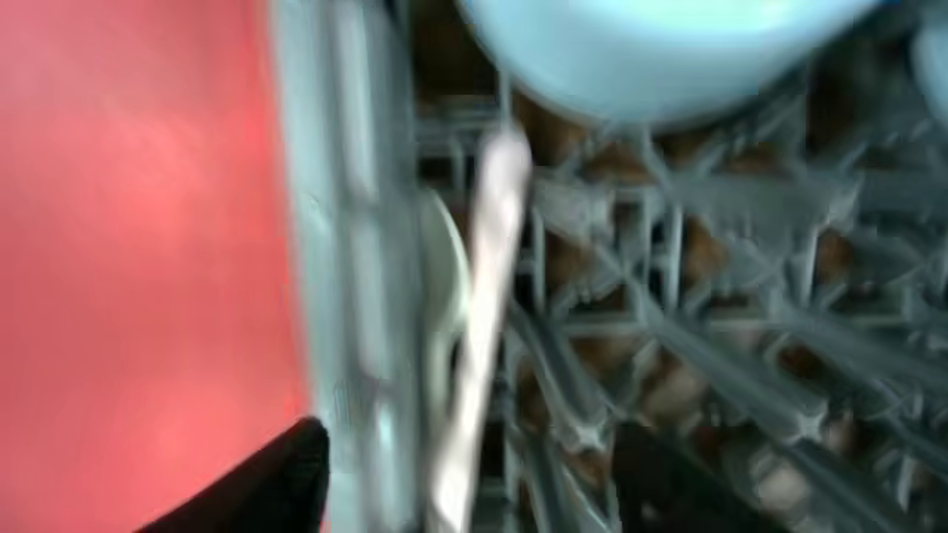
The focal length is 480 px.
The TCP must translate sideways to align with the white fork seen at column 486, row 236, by 0.5 centimetres to the right.
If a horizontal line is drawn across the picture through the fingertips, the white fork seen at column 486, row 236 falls above it.
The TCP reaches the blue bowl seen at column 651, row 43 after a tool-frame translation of 3.9 centimetres to the right, 7.2 centimetres up and 4.1 centimetres forward.
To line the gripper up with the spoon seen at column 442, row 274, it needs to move 1.0 centimetres to the left.
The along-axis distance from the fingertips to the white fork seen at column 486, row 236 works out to 8.0 centimetres.
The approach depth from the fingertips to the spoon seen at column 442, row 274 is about 7.9 centimetres.
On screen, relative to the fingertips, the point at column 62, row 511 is lower.
